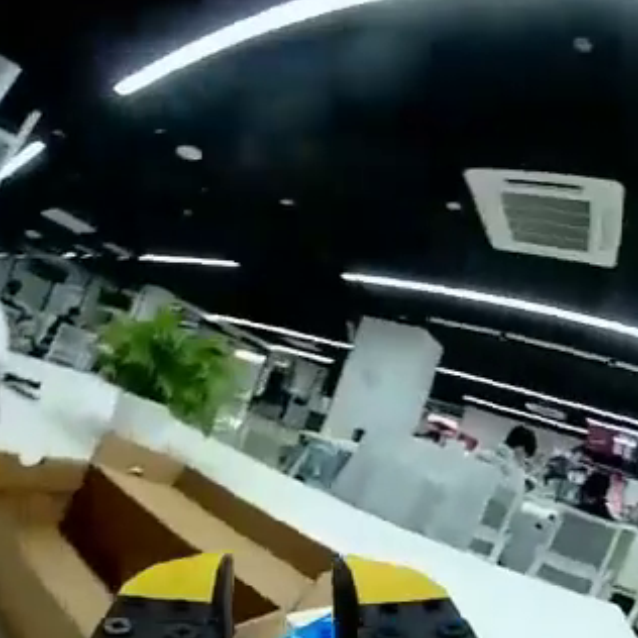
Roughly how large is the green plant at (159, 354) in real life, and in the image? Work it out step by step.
True size ~ 32.6 cm
Opposite edges: (108, 327), (229, 393)
Size in the image = sqrt((229 - 108)**2 + (393 - 327)**2) = 138 px
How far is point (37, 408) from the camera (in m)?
0.93
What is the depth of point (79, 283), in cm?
526.7
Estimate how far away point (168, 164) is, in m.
3.54
